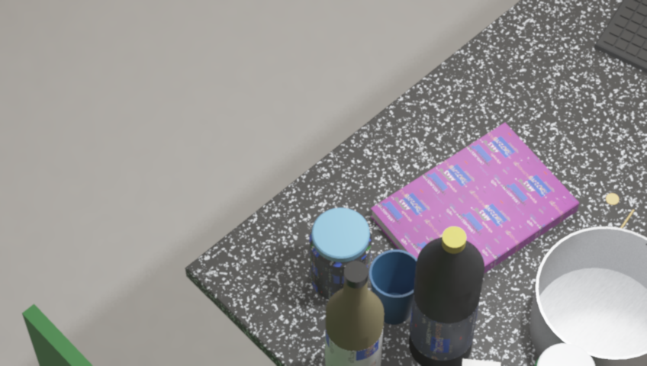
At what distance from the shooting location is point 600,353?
246.0 centimetres

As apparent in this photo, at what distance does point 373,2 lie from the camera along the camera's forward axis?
148.61 inches

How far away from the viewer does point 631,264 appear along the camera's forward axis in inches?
98.20

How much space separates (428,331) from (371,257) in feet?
0.73

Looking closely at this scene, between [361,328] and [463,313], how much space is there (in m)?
0.14

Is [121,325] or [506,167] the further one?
[121,325]

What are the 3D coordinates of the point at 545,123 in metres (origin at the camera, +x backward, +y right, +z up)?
(-2.656, 0.334, 0.089)

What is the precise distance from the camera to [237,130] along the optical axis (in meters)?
3.61

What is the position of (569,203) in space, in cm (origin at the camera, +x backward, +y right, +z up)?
(-255.7, 35.5, -3.0)

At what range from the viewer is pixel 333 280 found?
2.44 meters

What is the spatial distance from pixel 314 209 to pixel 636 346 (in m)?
0.50

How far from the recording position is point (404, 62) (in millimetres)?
3696

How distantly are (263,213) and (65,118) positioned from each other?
115.0 cm

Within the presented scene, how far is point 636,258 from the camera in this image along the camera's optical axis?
247.4 cm

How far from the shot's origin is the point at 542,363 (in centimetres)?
230.1

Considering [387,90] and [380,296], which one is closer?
[380,296]

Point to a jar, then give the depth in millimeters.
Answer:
(337, 248), 2398 millimeters

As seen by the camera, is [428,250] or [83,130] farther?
[83,130]
